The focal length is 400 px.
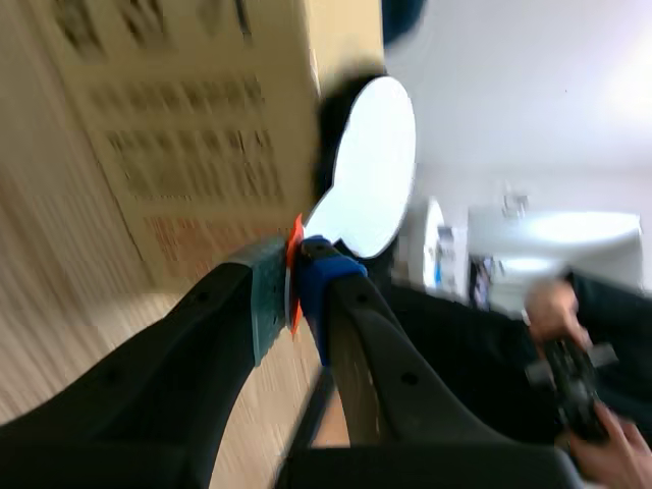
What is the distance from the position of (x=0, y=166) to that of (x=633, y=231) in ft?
9.490

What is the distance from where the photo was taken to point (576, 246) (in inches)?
101.48

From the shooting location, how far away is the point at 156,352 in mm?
68

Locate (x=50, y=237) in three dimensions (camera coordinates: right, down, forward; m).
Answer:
(-0.114, -0.002, 0.159)

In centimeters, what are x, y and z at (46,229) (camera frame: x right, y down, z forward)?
(-11.4, -0.5, 15.7)

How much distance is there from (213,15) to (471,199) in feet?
8.606

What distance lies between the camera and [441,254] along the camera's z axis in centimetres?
259.1

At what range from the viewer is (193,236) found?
0.171 meters

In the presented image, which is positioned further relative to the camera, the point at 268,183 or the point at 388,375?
the point at 268,183

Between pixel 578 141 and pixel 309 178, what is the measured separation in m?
2.210

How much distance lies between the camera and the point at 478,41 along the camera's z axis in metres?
1.376

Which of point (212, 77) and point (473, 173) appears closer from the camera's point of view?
point (212, 77)

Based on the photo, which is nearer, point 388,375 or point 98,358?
point 388,375

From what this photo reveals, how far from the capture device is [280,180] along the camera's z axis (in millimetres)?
141

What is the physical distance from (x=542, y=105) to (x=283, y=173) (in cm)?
188.1

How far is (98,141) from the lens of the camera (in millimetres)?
159

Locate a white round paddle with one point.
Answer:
(374,168)

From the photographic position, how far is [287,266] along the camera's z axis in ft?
0.395
